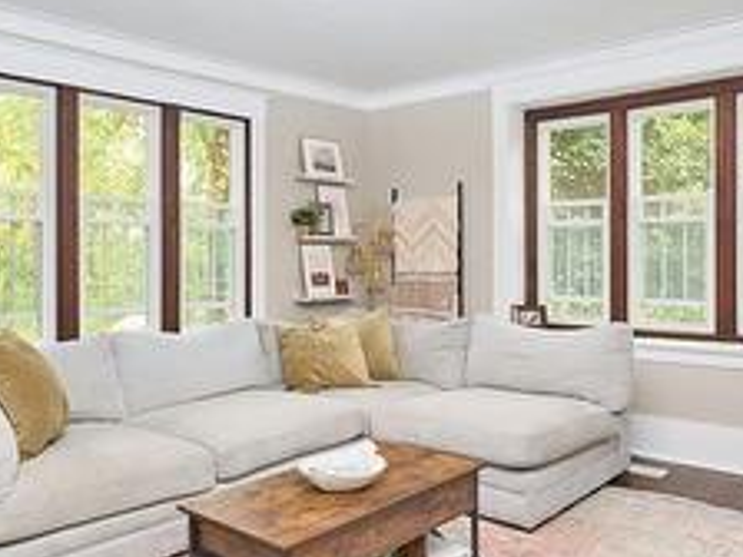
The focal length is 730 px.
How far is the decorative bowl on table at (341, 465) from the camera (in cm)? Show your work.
Endpoints: (306, 481), (384, 456)
Actual span: about 25.7 cm
Apparent span = sqrt((384 - 306)^2 + (481 - 456)^2) = 82 px
Depth = focal length * actual span / apparent span = 730 * 25.7 / 82 = 228.8 cm
